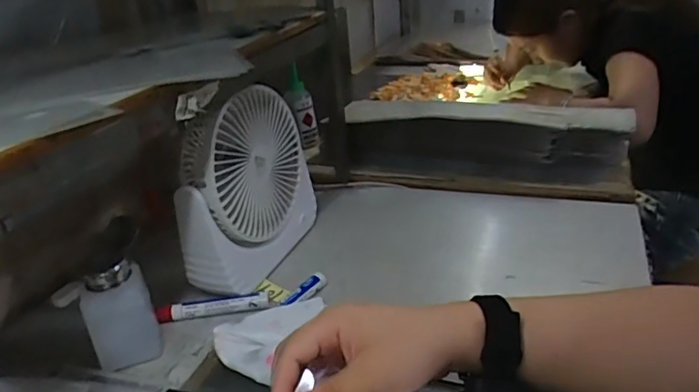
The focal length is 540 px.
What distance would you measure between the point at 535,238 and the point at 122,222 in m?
0.452

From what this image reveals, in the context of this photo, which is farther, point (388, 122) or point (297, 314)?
point (388, 122)

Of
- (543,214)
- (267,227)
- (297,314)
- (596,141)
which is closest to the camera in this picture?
(297,314)

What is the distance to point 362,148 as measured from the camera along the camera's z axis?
875mm

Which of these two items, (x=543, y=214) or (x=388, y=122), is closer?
(x=543, y=214)

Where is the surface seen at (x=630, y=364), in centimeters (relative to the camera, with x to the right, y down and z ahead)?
(19.5, 11.7, 37.6)

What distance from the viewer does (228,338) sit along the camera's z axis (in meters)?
0.490

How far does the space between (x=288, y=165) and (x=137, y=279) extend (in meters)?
0.226

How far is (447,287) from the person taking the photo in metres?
0.605

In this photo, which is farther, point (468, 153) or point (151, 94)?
point (468, 153)

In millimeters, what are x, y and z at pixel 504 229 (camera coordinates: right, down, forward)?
(190, 41, 665)

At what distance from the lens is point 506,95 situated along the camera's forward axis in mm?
1380

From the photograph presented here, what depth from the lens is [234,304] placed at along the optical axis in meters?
0.562

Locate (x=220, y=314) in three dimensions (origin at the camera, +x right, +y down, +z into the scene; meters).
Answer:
(-0.134, 0.123, 0.561)

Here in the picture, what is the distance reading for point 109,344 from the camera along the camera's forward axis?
486 millimetres

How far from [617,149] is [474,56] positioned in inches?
42.41

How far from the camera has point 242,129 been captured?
0.556 metres

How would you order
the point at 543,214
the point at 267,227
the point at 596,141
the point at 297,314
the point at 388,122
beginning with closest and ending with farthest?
the point at 297,314
the point at 267,227
the point at 543,214
the point at 596,141
the point at 388,122

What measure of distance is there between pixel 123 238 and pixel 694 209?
45.99 inches

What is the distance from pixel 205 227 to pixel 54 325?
0.204 metres

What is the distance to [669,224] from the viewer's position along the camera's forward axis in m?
1.163

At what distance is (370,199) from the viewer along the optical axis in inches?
30.86

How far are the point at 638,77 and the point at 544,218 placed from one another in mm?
443
